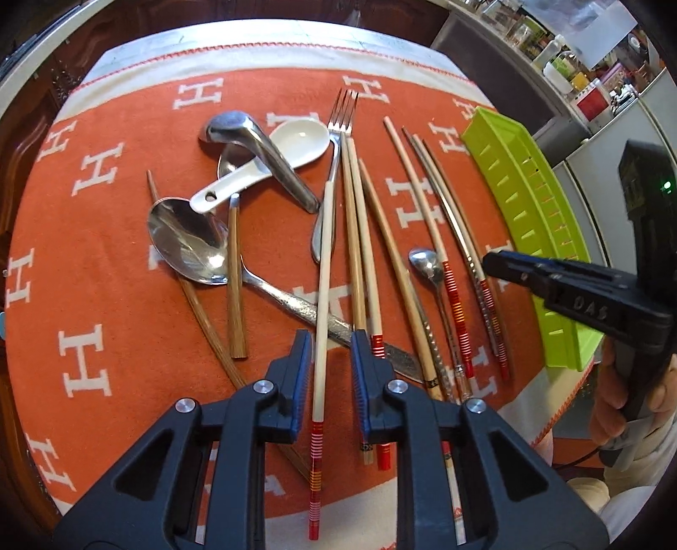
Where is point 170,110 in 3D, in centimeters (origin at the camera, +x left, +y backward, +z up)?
(14.3, -16.7, 13.8)

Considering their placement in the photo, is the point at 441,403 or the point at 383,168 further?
the point at 383,168

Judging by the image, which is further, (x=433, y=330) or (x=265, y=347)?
(x=433, y=330)

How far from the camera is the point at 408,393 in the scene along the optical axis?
72mm

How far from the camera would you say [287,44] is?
23.8cm

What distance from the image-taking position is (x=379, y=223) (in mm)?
174

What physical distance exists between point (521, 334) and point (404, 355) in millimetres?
134

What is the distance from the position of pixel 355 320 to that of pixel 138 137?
223mm

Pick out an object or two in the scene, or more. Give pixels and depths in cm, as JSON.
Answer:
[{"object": "large steel spoon", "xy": [185, 241], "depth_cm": 12.4}]

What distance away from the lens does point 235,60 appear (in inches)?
8.12

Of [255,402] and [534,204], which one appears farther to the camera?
[534,204]

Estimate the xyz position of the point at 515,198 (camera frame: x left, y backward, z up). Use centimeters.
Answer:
(-18.2, -20.5, 6.7)

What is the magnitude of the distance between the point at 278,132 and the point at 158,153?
9.5cm

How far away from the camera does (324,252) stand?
157 millimetres

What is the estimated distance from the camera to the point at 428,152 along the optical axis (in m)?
0.222

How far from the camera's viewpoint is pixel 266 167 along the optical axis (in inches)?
6.15

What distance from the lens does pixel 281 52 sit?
0.228 metres

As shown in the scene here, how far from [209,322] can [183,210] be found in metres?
0.063
